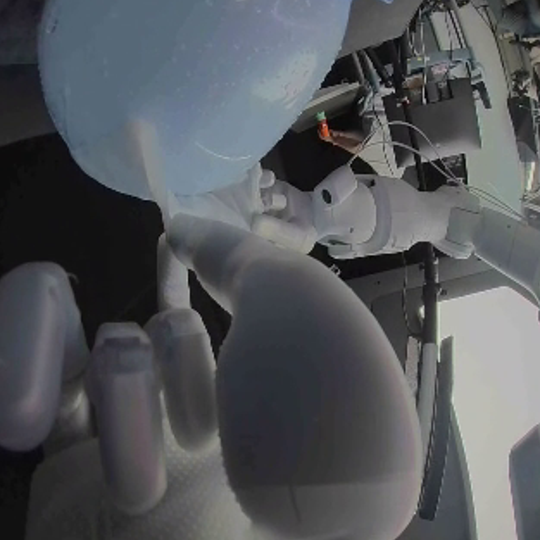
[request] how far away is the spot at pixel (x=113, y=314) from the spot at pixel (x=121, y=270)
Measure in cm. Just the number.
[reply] 11.2
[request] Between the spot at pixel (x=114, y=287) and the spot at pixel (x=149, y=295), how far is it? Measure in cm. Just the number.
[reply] 12.7
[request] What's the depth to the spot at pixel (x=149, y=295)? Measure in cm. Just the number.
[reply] 66.1
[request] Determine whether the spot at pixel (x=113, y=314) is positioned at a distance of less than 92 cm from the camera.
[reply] Yes
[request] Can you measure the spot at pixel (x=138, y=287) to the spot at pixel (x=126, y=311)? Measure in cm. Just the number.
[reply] 7.7
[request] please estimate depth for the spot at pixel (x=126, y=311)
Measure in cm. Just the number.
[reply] 57.4
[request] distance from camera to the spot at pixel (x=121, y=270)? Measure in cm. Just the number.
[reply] 57.7
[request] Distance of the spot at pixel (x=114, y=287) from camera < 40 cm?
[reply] No
